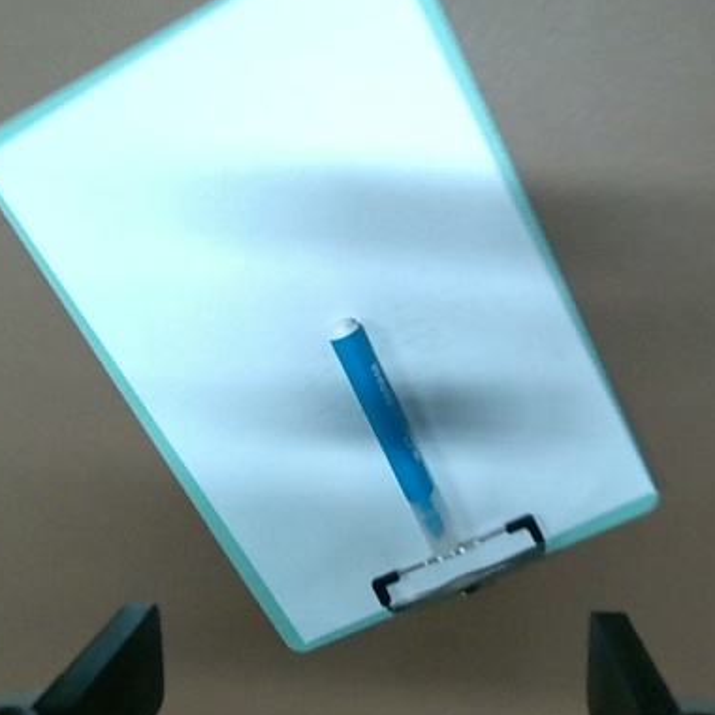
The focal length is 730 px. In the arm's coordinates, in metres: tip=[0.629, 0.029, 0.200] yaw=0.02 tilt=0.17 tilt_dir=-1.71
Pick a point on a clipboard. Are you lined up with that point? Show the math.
Clipboard: at (285, 168)
Where the gripper would land: (414, 371)
Gap right in the image ≈ -0.057 m
Gap up in the image ≈ 0.097 m
Image right, in the arm's axes = (cos(yaw), sin(yaw)) = (cos(0.02), sin(0.02)) = (1.000, 0.020)
Image up, in the arm's axes = (-sin(yaw), cos(yaw)) = (-0.020, 1.000)
Move = gap right × image right + gap up × image up = -0.057 × (1.000, 0.020) + 0.097 × (-0.020, 1.000) = (-0.059, 0.096) m
Target = tip + move = (0.629, 0.029) + (-0.059, 0.096) = (0.570, 0.125) m
Distance to move = √((-0.059)² + 0.096²) = 0.113 m
Lined up (within 0.02 m)? 0.113 ≥ 0.02, so no
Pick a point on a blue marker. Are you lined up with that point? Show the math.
Blue marker: at (364, 371)
Where the gripper would land: (414, 371)
Gap right in the image ≈ -0.023 m
Gap up in the image ≈ 0.003 m
Image right, in the arm's axes = (cos(yaw), sin(yaw)) = (cos(0.02), sin(0.02)) = (1.000, 0.020)
Image up, in the arm's axes = (-sin(yaw), cos(yaw)) = (-0.020, 1.000)
Move = gap right × image right + gap up × image up = -0.023 × (1.000, 0.020) + 0.003 × (-0.020, 1.000) = (-0.023, 0.003) m
Target = tip + move = (0.629, 0.029) + (-0.023, 0.003) = (0.606, 0.032) m
Distance to move = √((-0.023)² + 0.003²) = 0.023 m
Lined up (within 0.02 m)? 0.023 ≥ 0.02, so no
